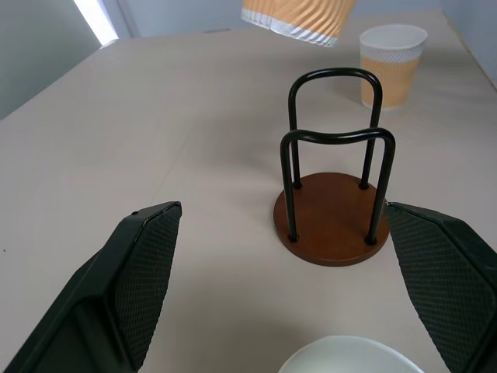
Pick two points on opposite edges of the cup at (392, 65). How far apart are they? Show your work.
True size ≈ 6.3 cm
Opposite edges: (361, 55), (414, 72)
Apparent size = √((414 - 361)² + (72 - 55)²) = 56 px
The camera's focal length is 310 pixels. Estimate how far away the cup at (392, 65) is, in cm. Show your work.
Distance = focal length × true size / apparent size = 310 × 6.3 / 56 = 34.9 cm
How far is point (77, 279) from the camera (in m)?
0.062
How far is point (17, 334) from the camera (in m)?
0.239
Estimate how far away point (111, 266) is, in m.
0.063
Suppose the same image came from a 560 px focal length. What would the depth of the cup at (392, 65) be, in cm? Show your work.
Distance = focal length × true size / apparent size = 560 × 6.3 / 56 = 63.0 cm
